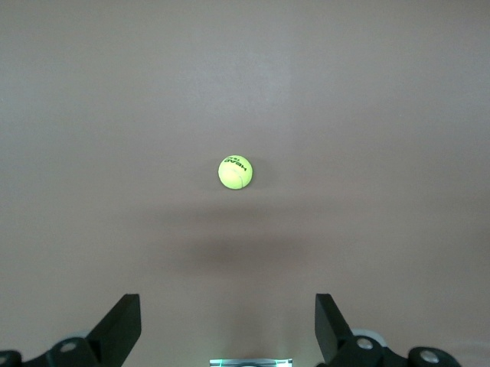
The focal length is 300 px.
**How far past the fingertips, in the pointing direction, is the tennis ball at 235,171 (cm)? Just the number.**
40.2

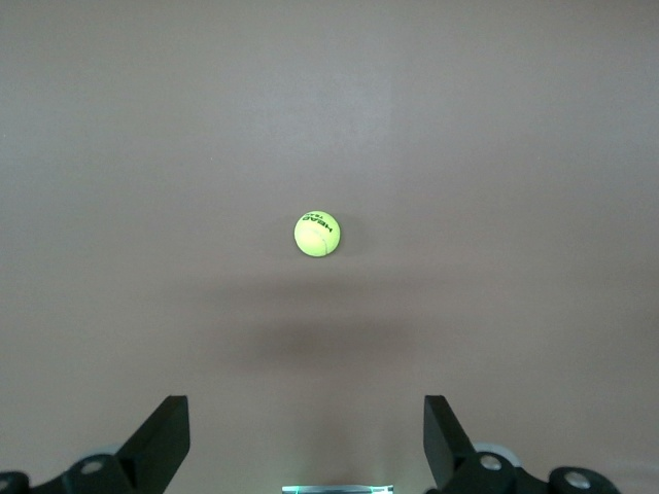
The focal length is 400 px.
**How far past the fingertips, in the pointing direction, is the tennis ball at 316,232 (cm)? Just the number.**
40.3

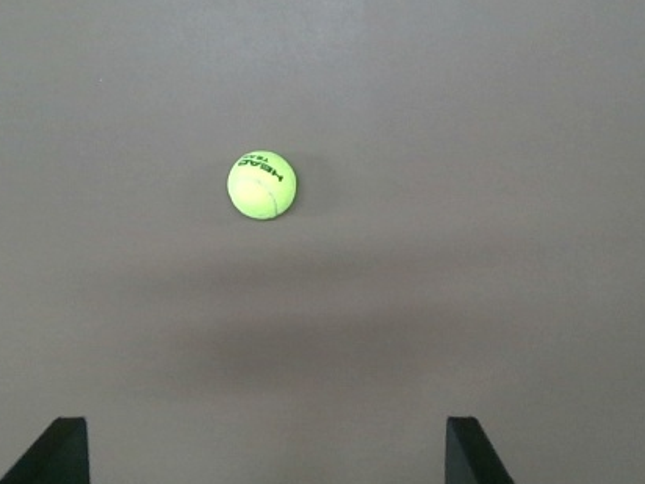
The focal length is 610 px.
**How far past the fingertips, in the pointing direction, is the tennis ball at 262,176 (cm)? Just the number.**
41.2

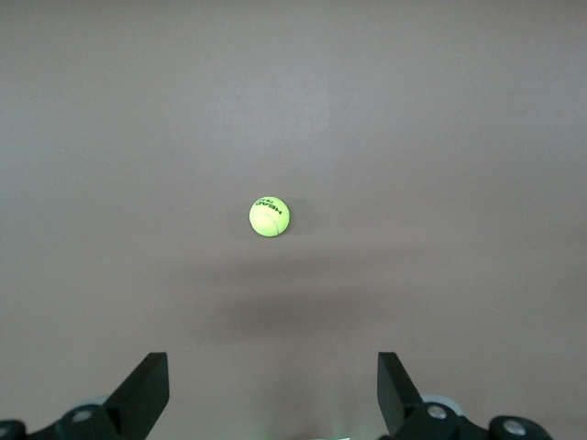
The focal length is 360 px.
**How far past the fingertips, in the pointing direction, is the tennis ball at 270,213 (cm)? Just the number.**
41.2

